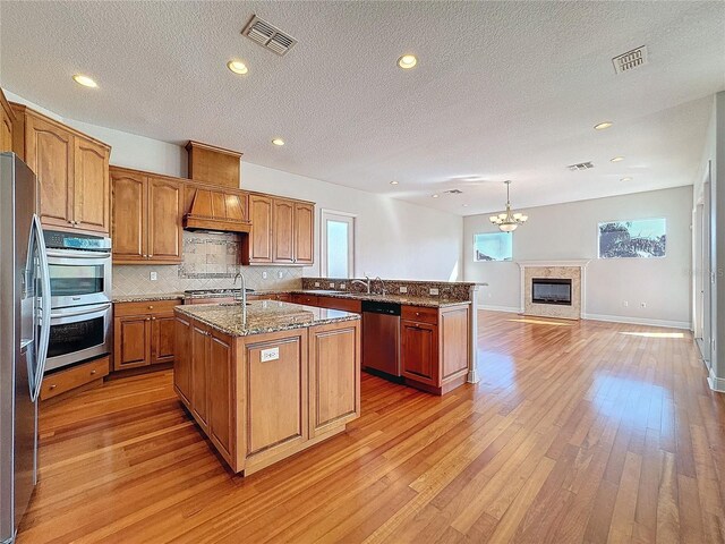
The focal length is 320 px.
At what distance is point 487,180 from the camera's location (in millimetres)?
6137

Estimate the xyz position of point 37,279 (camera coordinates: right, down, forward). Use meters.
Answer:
(-1.74, 0.04, 1.69)

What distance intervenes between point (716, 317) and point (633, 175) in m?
3.63

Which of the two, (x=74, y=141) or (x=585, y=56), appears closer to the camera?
(x=585, y=56)

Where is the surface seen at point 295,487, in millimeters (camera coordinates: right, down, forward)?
(-384, 1230, 1801)

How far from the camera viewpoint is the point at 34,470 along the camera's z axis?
1.71 meters

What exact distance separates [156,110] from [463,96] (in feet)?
10.5

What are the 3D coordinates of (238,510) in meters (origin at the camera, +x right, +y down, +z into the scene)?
(-0.64, 1.23, 1.63)

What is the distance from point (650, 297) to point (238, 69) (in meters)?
8.87

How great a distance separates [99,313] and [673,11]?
17.4 feet

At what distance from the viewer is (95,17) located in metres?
2.12

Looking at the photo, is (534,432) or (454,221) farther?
(454,221)

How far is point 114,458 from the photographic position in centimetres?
207

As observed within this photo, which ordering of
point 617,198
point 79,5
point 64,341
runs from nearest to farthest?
point 79,5 → point 64,341 → point 617,198

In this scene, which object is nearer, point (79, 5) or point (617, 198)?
point (79, 5)

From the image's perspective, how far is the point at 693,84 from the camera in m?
2.87

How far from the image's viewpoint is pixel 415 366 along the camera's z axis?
326cm

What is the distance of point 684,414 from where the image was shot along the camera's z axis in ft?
8.82

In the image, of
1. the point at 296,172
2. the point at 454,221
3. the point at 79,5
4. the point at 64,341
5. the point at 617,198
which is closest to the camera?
the point at 79,5

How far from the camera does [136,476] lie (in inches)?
74.3

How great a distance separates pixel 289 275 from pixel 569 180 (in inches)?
222

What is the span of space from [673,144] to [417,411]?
500cm

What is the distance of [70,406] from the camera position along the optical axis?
111 inches
